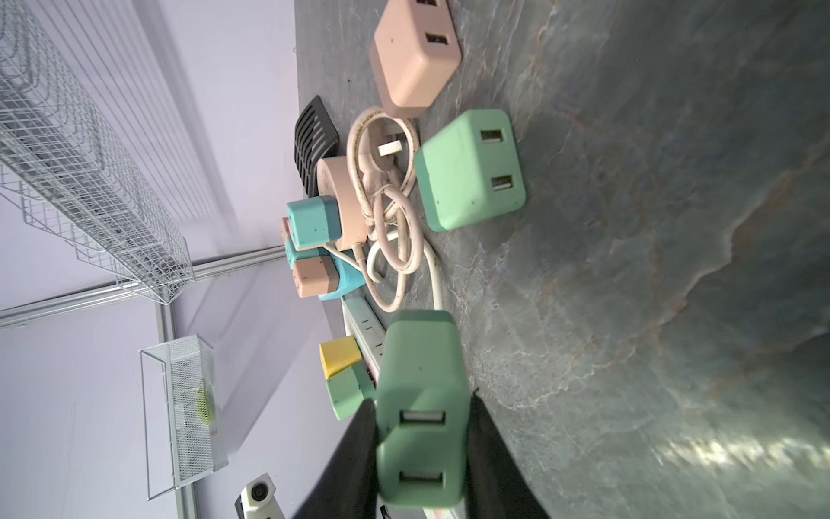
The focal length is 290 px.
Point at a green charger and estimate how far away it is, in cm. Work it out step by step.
Location: (419, 386)
Edge pixels: (375, 404), (469, 412)
Size in pixels = √((469 - 375)² + (412 - 404)²) = 94 px
Physical size ≈ 2.4 cm
Distance from the camera = focal length · physical size / size in pixels = 290 · 2.4 / 94 = 7.4 cm
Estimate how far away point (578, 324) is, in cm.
11.7
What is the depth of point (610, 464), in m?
0.118
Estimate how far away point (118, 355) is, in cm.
69.6
